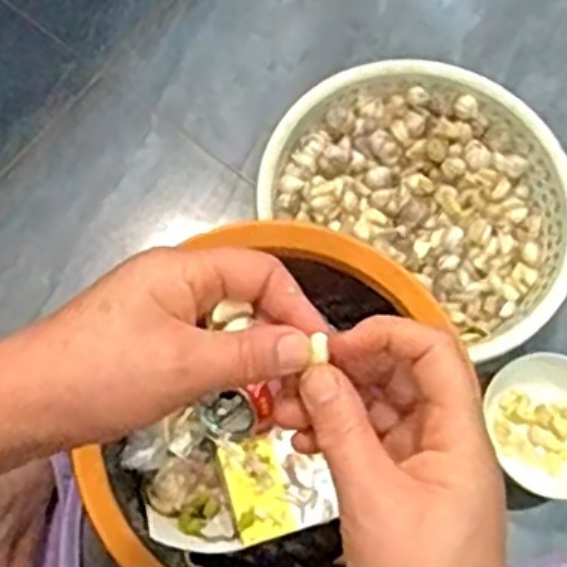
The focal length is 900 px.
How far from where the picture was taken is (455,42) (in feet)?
3.232

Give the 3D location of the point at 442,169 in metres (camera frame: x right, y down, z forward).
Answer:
(0.151, -0.110, 0.866)

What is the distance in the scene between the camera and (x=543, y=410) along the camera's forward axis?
85.8cm

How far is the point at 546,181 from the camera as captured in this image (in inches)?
34.31

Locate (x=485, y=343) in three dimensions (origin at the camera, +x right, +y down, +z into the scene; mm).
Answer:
(174, 50, 800)

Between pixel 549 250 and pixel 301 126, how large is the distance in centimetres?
25.9

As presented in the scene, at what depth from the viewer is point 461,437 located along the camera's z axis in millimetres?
344

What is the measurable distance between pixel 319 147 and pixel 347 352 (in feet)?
1.686

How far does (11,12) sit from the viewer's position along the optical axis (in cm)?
96.4

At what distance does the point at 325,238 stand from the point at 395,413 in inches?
10.25

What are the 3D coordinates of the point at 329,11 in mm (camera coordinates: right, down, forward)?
(52, -306, 988)

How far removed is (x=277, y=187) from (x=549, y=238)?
0.259 m

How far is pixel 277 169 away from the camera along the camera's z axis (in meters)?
0.846

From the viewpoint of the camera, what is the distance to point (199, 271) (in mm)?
354

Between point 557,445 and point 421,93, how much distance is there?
1.148ft

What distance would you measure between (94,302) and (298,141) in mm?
540

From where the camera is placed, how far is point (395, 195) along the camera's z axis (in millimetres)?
868

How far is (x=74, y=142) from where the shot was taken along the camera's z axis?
0.926 meters
